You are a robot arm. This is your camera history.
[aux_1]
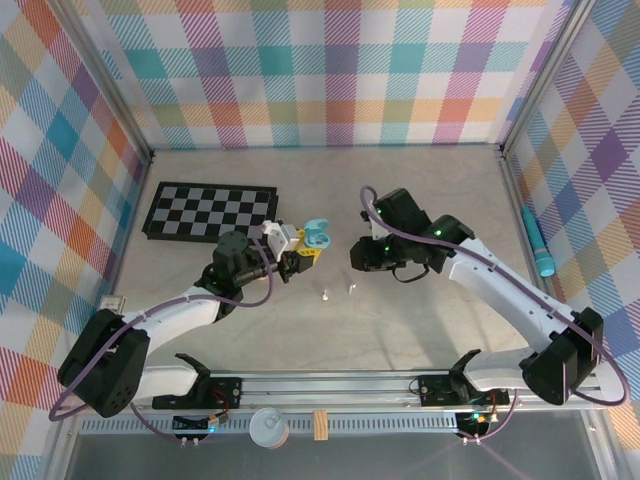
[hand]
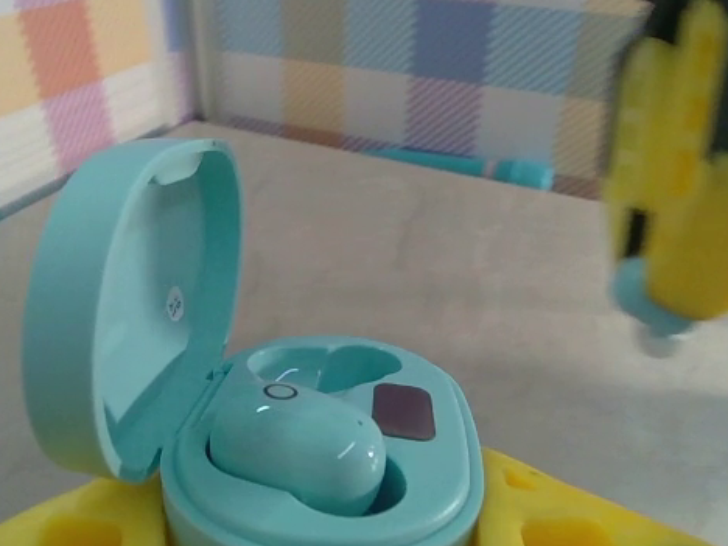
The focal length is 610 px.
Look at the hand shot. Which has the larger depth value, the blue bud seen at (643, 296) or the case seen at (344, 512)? the blue bud
